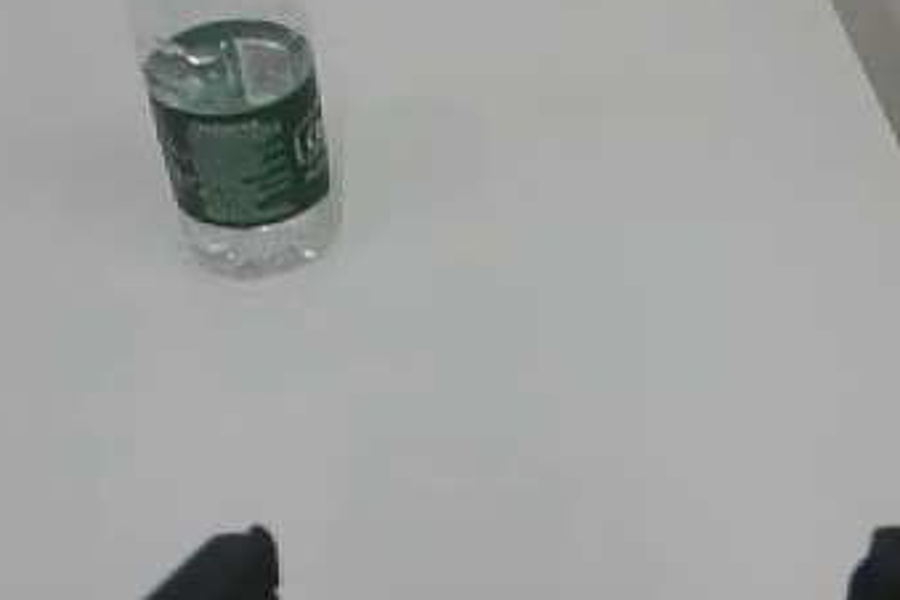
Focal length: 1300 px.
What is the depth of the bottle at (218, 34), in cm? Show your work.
Actual size: about 5.6 cm
Edge pixels: (138, 54), (300, 15)
Apparent size = sqrt((300 - 138)^2 + (54 - 15)^2) = 167 px
Depth = focal length * actual size / apparent size = 1300 * 5.6 / 167 = 43.6 cm
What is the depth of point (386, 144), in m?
0.564
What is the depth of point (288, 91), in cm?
45.2
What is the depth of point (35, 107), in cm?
57.4
